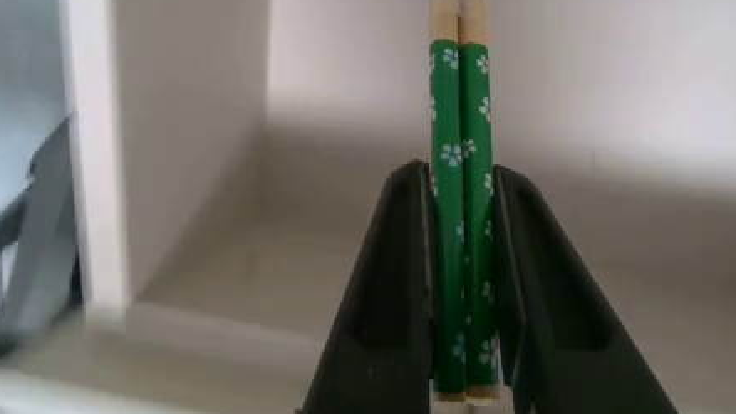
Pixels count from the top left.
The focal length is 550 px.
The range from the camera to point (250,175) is 13 inches.
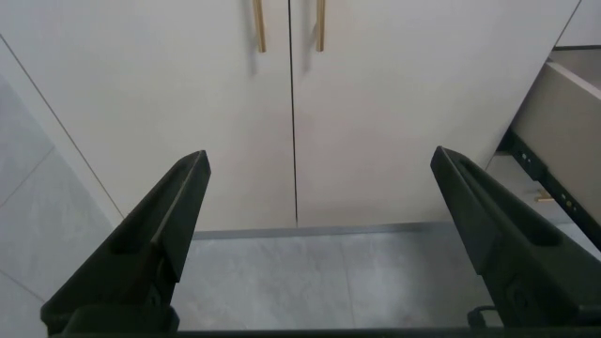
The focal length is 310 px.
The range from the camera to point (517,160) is 22 inches.
